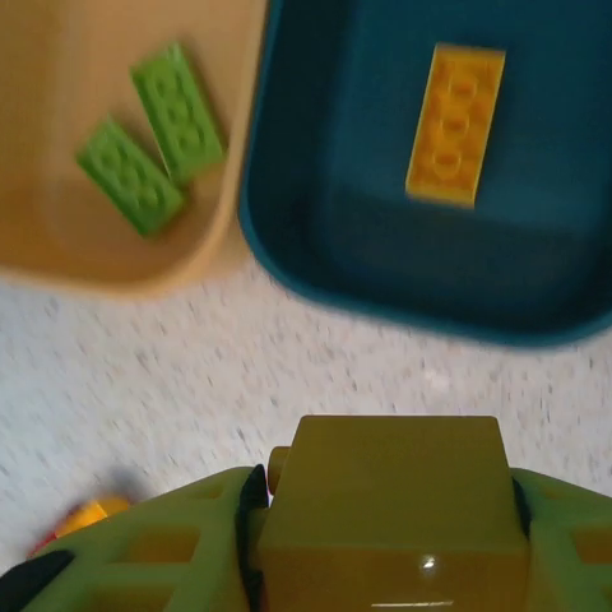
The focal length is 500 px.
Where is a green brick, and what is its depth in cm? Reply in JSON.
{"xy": [177, 109], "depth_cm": 25.8}
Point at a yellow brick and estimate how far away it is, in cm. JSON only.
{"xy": [464, 75], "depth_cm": 22.1}
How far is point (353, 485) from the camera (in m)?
0.076
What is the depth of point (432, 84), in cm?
22.4
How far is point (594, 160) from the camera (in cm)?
23.0
